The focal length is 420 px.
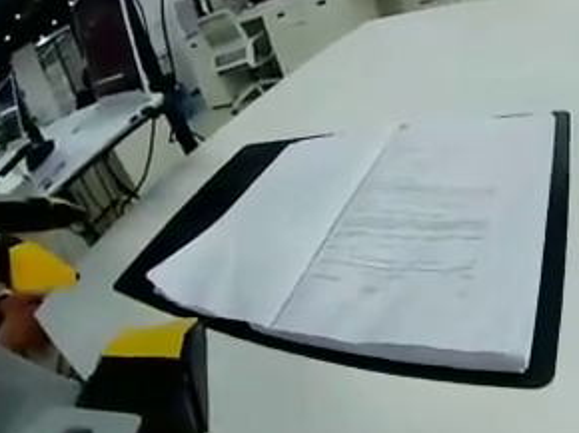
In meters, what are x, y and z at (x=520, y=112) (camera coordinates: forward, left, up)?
(0.411, -0.256, 0.115)

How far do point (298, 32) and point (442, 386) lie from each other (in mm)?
2873

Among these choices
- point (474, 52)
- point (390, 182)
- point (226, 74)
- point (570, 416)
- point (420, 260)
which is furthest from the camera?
point (226, 74)

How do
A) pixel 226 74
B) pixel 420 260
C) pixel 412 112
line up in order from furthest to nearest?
1. pixel 226 74
2. pixel 412 112
3. pixel 420 260

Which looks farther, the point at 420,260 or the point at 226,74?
the point at 226,74

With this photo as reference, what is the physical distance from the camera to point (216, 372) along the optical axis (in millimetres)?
322

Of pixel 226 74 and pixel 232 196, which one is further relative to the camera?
pixel 226 74

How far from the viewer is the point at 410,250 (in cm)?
31.3

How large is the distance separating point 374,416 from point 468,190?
0.209 metres

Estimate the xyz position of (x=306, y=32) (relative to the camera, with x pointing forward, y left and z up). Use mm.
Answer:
(2711, -65, 1241)

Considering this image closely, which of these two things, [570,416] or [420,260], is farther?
[420,260]

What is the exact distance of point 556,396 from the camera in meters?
0.181

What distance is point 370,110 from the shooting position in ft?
1.949

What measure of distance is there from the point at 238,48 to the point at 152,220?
9.660ft

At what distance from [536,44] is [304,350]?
22.98 inches

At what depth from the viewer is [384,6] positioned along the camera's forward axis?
2.926 meters

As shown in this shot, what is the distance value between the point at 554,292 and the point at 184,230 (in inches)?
17.17

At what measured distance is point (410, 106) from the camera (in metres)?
0.547

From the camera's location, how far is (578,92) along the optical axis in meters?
0.388

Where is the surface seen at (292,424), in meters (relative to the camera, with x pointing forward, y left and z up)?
(0.255, 0.008, -0.135)

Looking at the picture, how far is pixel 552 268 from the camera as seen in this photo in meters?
0.241

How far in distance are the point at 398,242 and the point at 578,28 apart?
0.558 metres

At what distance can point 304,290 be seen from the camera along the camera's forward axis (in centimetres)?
33.5
